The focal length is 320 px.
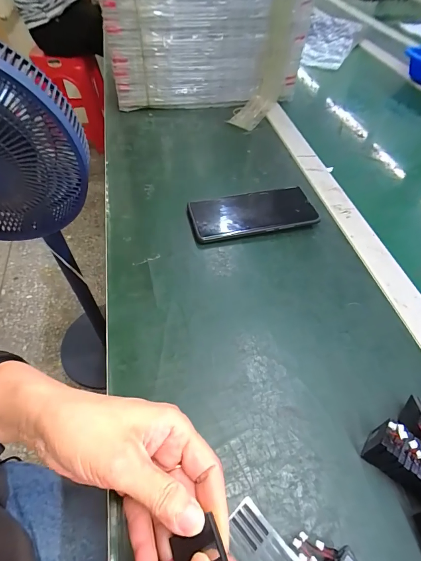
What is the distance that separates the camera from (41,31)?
128.6cm

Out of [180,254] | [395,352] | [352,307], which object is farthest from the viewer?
[180,254]

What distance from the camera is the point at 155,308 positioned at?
1.081ft

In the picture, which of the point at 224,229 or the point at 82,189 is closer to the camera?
the point at 224,229

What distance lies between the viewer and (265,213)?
0.408 metres

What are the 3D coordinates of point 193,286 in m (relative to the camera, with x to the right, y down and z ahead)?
(-0.019, 0.007, 0.348)

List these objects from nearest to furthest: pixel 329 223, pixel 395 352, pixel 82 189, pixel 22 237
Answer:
pixel 395 352, pixel 329 223, pixel 82 189, pixel 22 237

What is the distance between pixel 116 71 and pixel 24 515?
2.082 ft

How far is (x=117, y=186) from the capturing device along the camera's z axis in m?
0.454

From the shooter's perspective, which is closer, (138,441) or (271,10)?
(138,441)

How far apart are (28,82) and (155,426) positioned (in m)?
0.405

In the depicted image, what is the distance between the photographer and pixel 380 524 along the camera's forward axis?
22.5 cm

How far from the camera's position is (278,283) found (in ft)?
1.157

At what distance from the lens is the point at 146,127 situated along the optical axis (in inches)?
21.99

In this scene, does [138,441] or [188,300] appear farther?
[188,300]

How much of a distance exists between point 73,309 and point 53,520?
2.832ft

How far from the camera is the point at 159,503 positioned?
182 millimetres

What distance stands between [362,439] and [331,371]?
0.059 metres

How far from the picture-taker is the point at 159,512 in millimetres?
182

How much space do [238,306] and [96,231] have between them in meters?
1.174

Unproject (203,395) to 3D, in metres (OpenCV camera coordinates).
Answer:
(-0.006, 0.101, 0.276)

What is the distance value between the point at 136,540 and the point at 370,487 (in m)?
0.172

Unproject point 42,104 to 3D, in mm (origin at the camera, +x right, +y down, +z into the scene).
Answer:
(-205, -215, 385)
